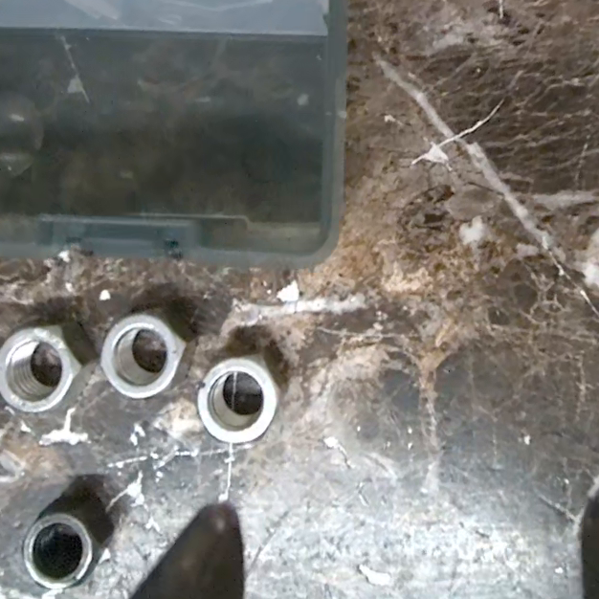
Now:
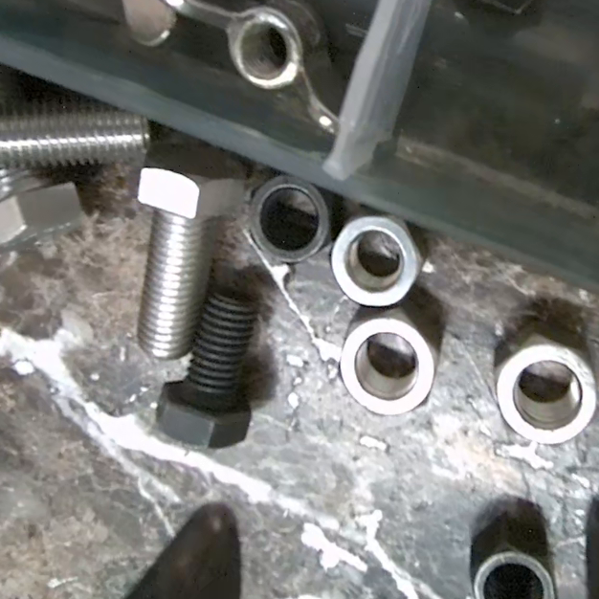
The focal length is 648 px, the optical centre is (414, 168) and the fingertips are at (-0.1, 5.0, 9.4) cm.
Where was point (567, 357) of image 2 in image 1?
[40, 334]
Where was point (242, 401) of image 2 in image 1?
out of view
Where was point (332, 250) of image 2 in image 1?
out of view
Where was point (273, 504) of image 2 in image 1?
out of view
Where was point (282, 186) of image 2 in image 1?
out of view
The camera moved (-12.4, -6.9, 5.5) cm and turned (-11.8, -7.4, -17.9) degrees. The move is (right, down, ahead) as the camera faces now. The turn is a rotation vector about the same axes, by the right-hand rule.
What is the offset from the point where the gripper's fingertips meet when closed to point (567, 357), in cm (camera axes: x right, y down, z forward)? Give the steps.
In image 1: (40, 334)
Lens distortion: small
Without the rotation = (40, 334) rotated by (11.8, 7.4, 17.9) degrees = (137, 93)
Parallax in x = 137 − 567 = -430 px
Pixels from centre = 137 − 414 = -277 px
Depth = (focal length × move right − pixels from centre × move ahead) ÷ parallax = (648 × (-12.4) − (-277) × 5.5) ÷ (-430) = (-8035.2 − (-1523.5)) ÷ (-430) = -6511.7 ÷ (-430) = 15.1 cm
Right of the camera ≈ 3.6 cm
Down from the camera ≈ 4.1 cm
Offset = (right, down, depth) − fingertips = (3.6, 4.1, 15.1) − (-0.1, 5.0, 9.4) = (3.7, -0.9, 5.7) cm
Between the fingers? no
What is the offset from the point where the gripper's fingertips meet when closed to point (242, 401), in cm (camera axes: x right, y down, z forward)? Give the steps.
In image 1: out of view, so can't triangulate
Depth by eye ≈ 17.0 cm
Right of the camera ≈ -4.5 cm
Down from the camera ≈ 5.7 cm
Offset = (right, down, depth) − fingertips = (-4.5, 5.7, 17.0) − (-0.1, 5.0, 9.4) = (-4.4, 0.7, 7.6) cm
Between the fingers? no
